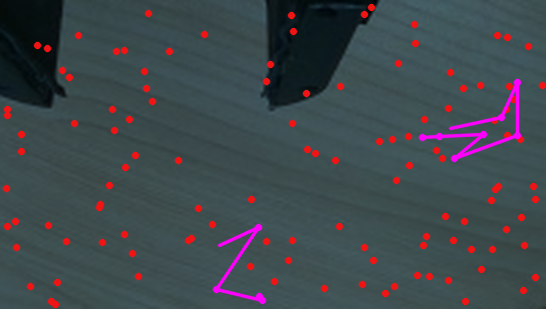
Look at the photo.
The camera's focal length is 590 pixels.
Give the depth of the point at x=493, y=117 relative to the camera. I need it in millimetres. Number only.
179
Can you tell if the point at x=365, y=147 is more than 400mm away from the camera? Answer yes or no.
No
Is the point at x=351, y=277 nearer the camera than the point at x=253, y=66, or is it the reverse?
point at x=253, y=66
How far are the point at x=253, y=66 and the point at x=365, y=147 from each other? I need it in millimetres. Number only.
46
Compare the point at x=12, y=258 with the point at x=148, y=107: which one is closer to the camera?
point at x=148, y=107
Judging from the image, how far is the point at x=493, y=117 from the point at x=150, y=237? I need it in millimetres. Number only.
121
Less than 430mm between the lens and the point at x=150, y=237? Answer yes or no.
Yes
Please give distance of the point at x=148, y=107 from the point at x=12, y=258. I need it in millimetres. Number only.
97
